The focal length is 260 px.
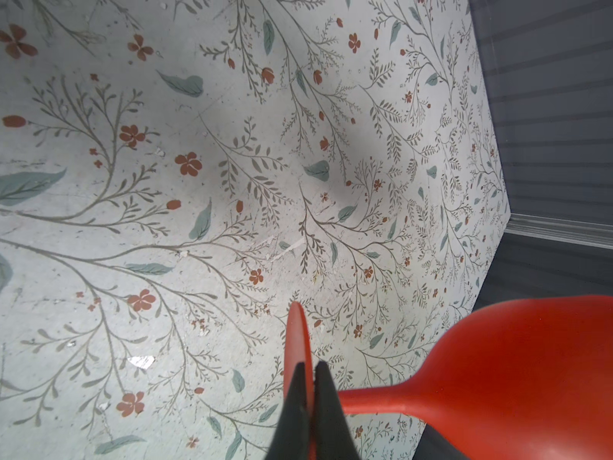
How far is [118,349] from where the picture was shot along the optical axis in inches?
7.08

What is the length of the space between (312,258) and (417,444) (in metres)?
0.520

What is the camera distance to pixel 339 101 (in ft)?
0.856

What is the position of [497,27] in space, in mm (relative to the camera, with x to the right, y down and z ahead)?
(312, -309, 417)

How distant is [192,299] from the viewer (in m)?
0.205

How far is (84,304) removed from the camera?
0.164 meters

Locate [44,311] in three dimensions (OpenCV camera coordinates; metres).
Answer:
(-0.154, 0.045, 0.154)

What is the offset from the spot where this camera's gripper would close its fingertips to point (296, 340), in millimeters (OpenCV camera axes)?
(-5, -9, 12)

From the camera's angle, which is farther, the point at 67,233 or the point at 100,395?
the point at 100,395

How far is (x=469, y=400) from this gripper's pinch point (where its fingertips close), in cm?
6.3

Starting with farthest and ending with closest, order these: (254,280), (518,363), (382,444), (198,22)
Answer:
(382,444) → (254,280) → (198,22) → (518,363)

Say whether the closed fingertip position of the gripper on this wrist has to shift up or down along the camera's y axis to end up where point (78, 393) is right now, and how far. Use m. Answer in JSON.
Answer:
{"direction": "down", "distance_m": 0.048}

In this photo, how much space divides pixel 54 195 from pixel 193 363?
146mm

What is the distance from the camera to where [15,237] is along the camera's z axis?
142 mm

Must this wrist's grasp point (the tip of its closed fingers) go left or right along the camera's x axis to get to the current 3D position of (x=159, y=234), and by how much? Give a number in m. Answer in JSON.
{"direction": "left", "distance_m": 0.104}

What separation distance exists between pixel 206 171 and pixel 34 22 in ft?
0.346

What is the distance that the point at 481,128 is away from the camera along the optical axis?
0.469m

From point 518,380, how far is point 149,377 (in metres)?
0.227

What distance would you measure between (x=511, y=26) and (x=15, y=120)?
0.603 meters

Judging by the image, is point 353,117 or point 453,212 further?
point 453,212

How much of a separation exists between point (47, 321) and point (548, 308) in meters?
0.261

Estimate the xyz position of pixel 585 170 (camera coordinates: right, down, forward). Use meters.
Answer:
(0.563, -0.113, 0.511)

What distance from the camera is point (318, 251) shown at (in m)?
0.278

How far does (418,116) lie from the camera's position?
1.137 ft

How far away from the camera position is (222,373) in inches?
9.11

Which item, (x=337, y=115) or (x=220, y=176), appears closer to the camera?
(x=220, y=176)

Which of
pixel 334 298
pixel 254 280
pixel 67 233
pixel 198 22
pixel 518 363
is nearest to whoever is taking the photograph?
pixel 518 363
